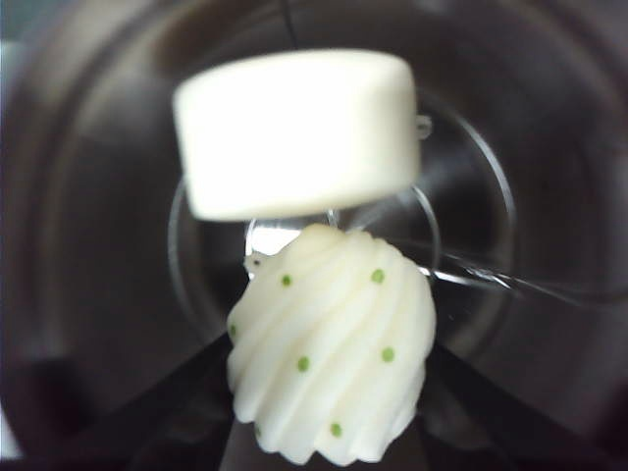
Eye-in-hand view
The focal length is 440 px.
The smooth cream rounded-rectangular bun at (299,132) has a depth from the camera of 3.8 in.
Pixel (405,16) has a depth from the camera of 4.2 in.
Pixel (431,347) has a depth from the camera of 4.0 in.
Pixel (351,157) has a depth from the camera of 3.8 in.
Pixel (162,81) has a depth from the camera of 4.2 in.
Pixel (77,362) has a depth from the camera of 4.3 in.
